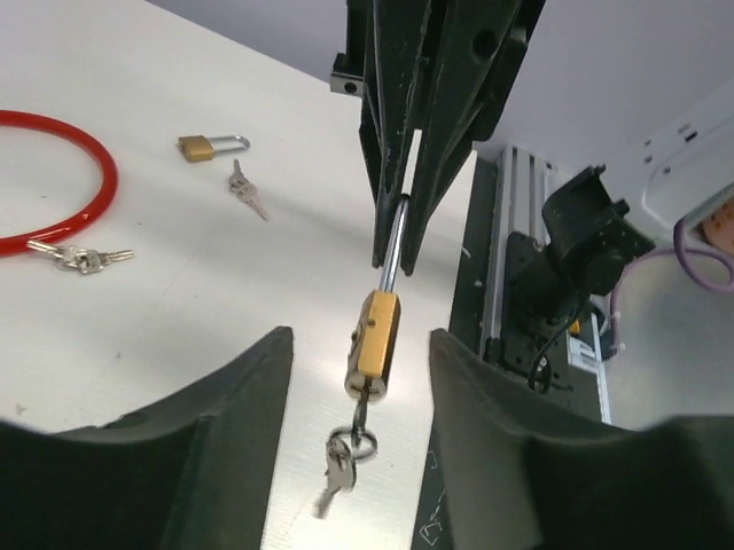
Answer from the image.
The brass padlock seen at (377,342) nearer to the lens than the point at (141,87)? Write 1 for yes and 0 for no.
1
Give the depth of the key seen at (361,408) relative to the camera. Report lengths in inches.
5.1 inches
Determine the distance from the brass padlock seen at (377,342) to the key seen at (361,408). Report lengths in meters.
0.022 meters
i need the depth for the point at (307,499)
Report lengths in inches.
11.7 inches
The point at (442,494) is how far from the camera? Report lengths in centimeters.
34.5 centimeters
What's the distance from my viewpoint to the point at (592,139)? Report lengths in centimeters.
65.9 centimeters
